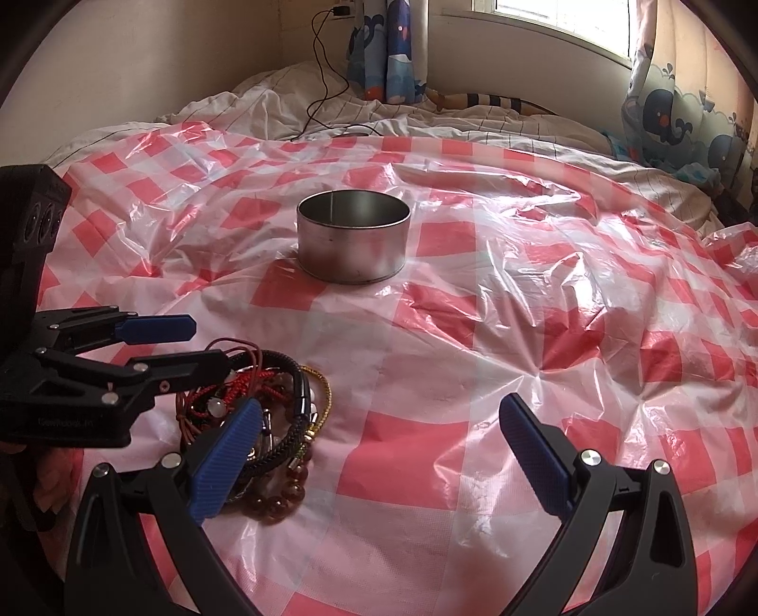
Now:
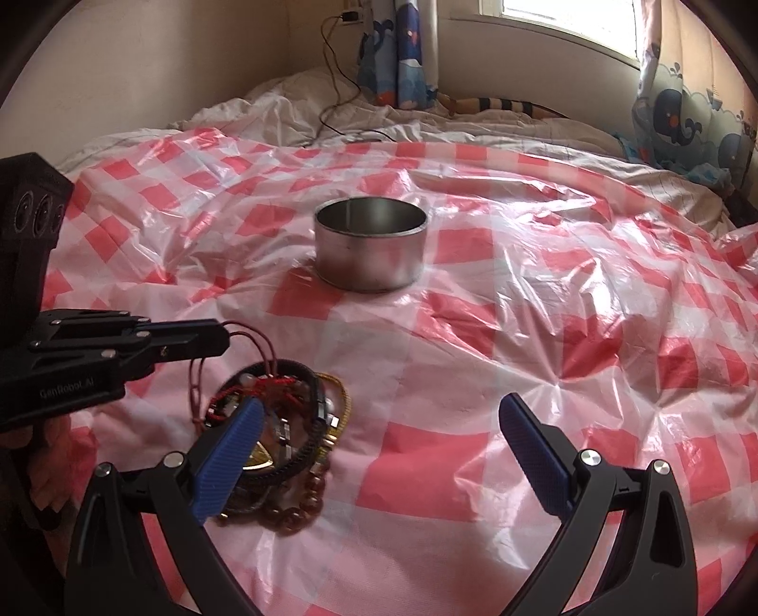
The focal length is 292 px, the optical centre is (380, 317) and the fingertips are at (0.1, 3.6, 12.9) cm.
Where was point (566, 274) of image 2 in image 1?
[549, 267]
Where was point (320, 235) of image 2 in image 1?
[303, 227]
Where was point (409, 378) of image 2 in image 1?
[390, 368]
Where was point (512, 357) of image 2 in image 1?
[493, 348]
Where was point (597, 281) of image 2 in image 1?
[579, 275]
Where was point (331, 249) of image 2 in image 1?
[314, 241]
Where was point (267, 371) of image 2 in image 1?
[252, 364]
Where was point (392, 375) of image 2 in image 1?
[373, 365]
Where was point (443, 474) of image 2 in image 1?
[422, 462]
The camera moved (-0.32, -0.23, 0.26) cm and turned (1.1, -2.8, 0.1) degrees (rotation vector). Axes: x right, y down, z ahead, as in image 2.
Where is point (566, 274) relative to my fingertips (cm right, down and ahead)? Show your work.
Match in image 1: (549, 267)
Lens distortion: too large to triangulate
Depth ≈ 22.3 cm
Right of the camera ≈ 16.8 cm
Down from the camera ≈ -4.0 cm
Offset = (right, down, depth) - fingertips = (16.8, -4.0, 22.3) - (0.1, 3.6, 12.9) = (16.7, -7.6, 9.4) cm
If I closed now, would that point be between the fingertips? no
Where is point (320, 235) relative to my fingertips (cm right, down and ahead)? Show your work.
Match in image 1: (303, 227)
Lens distortion: small
With the camera's turn undone = (303, 227) rotated by (-1.1, 2.8, -0.1) degrees = (318, 234)
Disparity in x = 318 - 320 = -2 px, too small to triangulate
Depth ≈ 22.2 cm
Right of the camera ≈ -4.8 cm
Down from the camera ≈ -6.5 cm
Offset = (right, down, depth) - fingertips = (-4.8, -6.5, 22.2) - (0.1, 3.6, 12.9) = (-4.9, -10.1, 9.3) cm
If I closed now, would that point be between the fingertips? no
